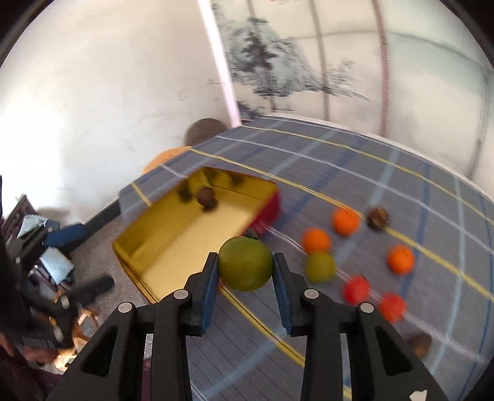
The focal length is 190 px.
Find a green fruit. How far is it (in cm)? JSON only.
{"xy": [245, 267], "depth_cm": 10.1}
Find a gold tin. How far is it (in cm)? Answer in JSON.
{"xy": [145, 253], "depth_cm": 28.8}
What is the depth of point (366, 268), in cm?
19.7
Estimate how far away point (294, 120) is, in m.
0.63
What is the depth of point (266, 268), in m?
0.10
